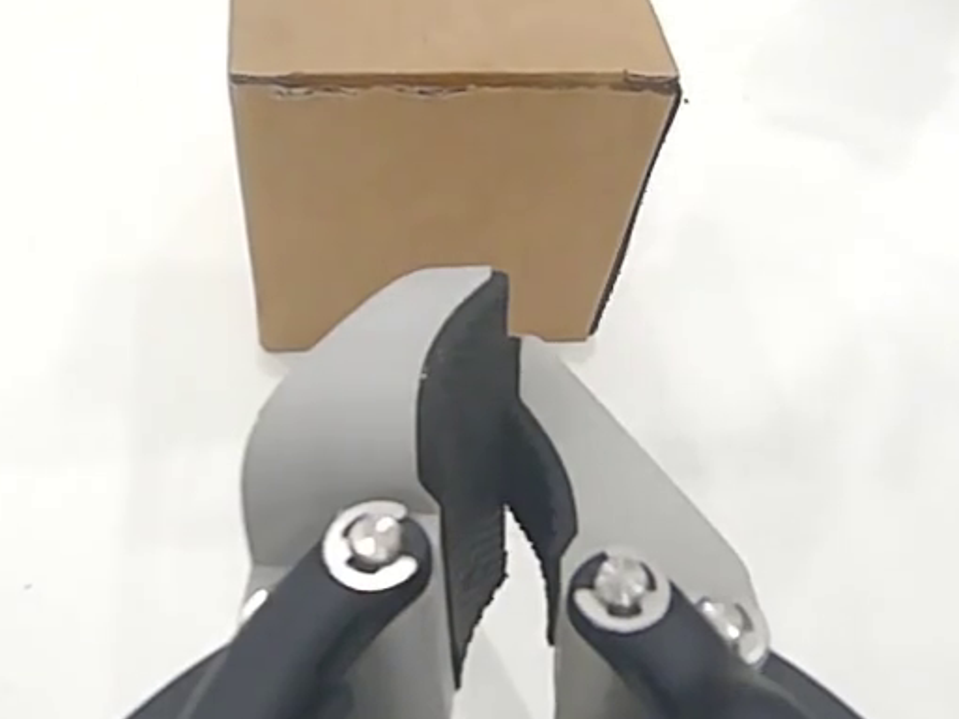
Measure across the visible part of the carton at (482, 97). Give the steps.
True size ≈ 8.1 cm
Edge pixels: (230, 97), (679, 97)
Size in pixels = 679 - 230 = 449 px
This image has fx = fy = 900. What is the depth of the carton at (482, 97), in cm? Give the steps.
Depth = focal length · true size / size in pixels = 900 · 8.1 / 449 = 16.2 cm
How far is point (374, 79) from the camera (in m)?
0.156
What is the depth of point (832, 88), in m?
0.307
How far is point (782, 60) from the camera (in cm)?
31.2
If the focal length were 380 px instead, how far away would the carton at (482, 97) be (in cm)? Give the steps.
Depth = focal length · true size / size in pixels = 380 · 8.1 / 449 = 6.9 cm
